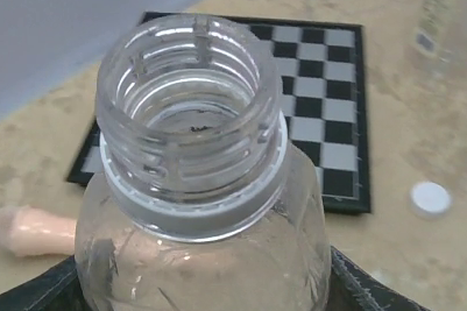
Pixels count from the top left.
| nearest to cam (the white cap at (430, 198)|the checkerboard at (318, 56)) | The white cap. |
| required jaw opening for the white cap at (430, 198) | 0.04 meters. |
| d(the white cap at (430, 198), the checkerboard at (318, 56)) | 0.24 meters. |
